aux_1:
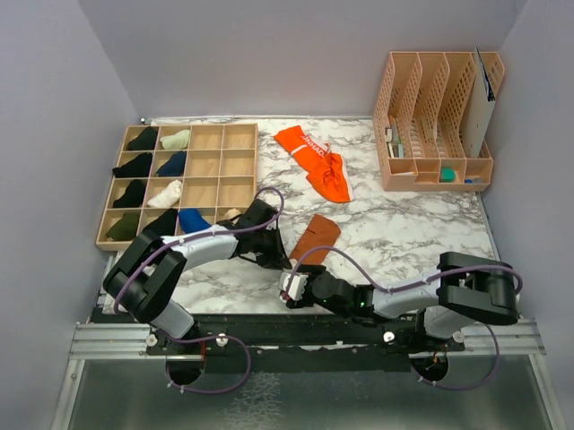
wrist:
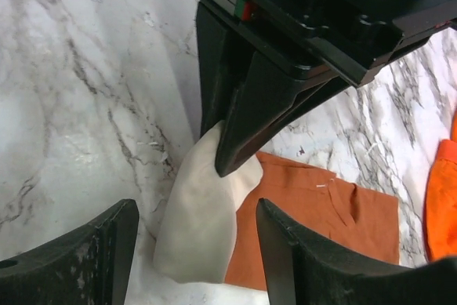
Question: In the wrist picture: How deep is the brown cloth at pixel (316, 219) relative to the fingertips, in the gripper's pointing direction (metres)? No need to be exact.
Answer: 0.03 m

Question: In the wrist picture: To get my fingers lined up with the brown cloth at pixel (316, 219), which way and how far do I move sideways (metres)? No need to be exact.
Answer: right by 0.08 m

